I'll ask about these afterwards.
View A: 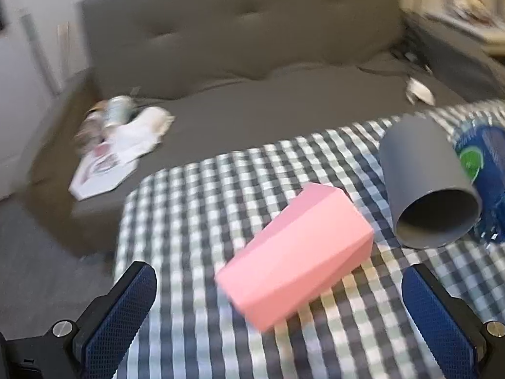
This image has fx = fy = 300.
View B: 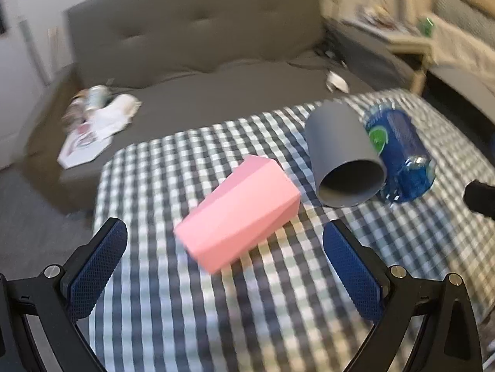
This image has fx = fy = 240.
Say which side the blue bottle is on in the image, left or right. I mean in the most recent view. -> Right
